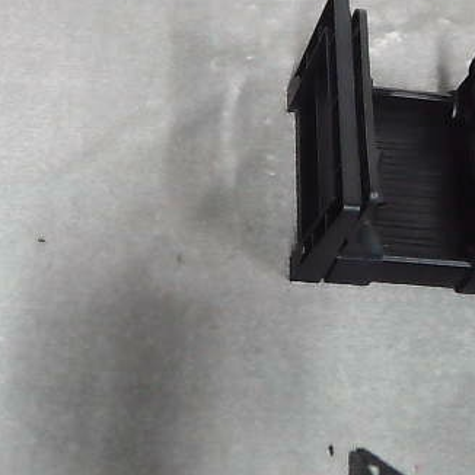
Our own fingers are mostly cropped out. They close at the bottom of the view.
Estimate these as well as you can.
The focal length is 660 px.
Question: to point at the black plate rack at pixel [474, 190] how must the gripper move in left right and up down
Answer: To center the black plate rack at pixel [474, 190] on the tool axis, the gripper moves 0.163 metres to the right and 0.008 metres up.

Question: Give me the depth of the black plate rack at pixel [474, 190].
Answer: The camera is separated from the black plate rack at pixel [474, 190] by 0.361 metres.

